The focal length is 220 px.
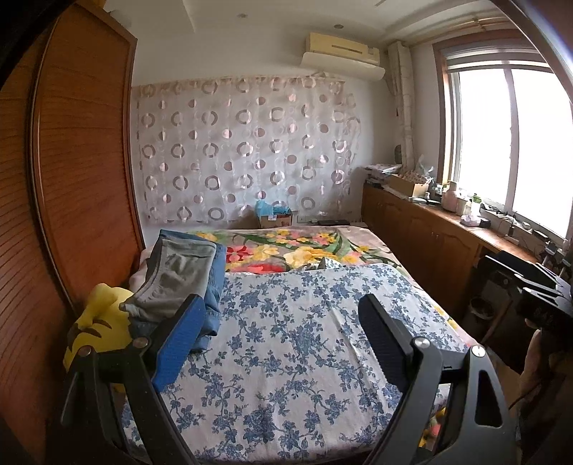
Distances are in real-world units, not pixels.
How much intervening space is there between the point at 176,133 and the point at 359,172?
184.3 centimetres

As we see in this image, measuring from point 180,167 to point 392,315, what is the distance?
2007 millimetres

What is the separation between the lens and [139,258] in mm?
1097

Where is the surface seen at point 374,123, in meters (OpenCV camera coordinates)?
(0.987, -1.260, 1.949)

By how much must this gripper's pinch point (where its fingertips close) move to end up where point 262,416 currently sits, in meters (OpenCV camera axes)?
(-0.026, 0.210, 0.112)

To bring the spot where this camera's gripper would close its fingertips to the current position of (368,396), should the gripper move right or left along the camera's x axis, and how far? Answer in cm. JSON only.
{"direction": "right", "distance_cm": 13.6}

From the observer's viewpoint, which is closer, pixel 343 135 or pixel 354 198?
pixel 343 135

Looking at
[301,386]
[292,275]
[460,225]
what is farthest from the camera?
[460,225]

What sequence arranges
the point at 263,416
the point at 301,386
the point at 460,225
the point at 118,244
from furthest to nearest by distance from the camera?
the point at 460,225 → the point at 118,244 → the point at 301,386 → the point at 263,416

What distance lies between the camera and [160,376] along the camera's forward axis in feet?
0.199

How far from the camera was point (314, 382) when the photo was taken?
0.298m

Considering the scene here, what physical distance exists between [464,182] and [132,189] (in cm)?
243.1

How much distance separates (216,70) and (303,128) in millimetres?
1022

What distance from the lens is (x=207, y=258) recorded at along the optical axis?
44.0cm

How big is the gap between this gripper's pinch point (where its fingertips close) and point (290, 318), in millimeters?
332

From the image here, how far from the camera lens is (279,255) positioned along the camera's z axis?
120.7cm

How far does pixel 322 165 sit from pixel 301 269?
1367mm

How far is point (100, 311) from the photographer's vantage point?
466mm

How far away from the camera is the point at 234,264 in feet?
3.605

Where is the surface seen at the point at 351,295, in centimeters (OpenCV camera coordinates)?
(16.8, 12.6, 50.6)

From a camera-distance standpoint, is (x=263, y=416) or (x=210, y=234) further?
(x=210, y=234)

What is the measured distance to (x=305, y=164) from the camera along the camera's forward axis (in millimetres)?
2017

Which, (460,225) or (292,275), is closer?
(292,275)

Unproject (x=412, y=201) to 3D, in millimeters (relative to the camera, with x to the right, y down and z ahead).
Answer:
(1064, -333, 1551)

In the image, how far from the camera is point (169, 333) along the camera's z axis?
0.248ft

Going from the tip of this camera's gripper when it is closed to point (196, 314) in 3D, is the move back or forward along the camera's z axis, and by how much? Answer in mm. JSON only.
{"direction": "back", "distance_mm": 32}

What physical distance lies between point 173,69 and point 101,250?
1.825m
